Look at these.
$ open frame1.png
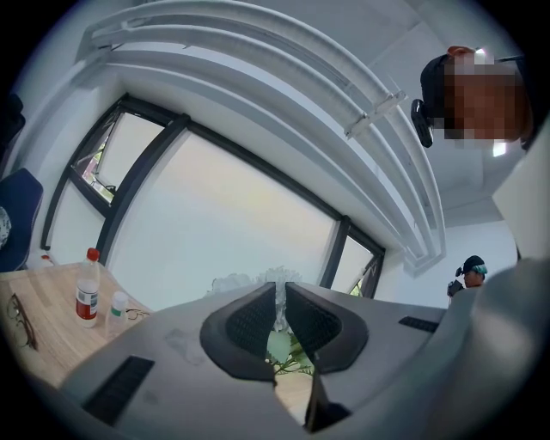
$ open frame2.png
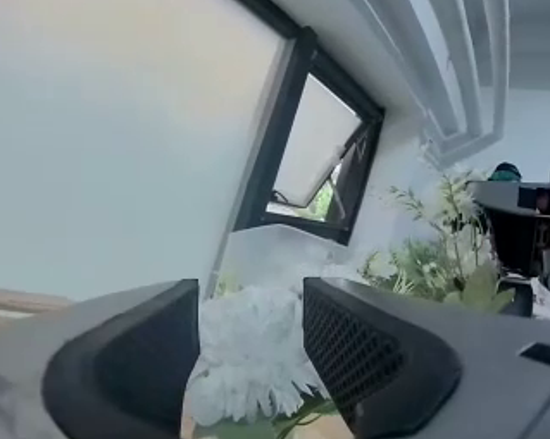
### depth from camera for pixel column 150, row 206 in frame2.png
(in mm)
828

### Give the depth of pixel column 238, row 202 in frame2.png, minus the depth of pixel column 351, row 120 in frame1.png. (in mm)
498

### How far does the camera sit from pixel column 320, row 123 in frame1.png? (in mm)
698

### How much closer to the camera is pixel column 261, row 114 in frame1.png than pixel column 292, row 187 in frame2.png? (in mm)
879

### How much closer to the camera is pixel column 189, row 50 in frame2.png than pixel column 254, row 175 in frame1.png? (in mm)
242

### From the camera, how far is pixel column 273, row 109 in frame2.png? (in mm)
993

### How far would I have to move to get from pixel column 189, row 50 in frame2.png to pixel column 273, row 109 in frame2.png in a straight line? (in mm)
416

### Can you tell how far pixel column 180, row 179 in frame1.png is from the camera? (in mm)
743

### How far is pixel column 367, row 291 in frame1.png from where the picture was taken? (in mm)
1274

